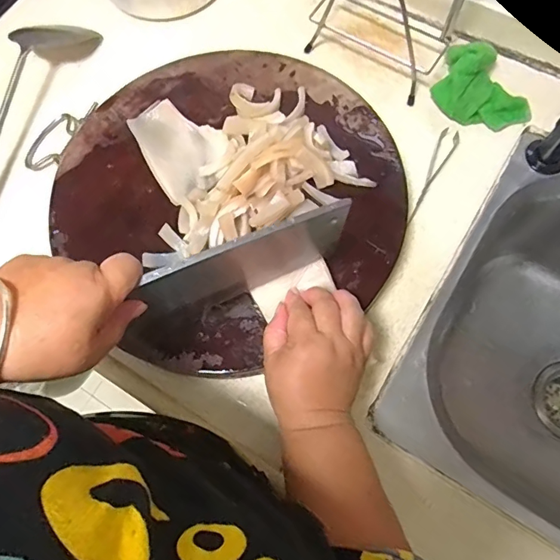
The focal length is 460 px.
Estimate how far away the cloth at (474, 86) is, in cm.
53.6
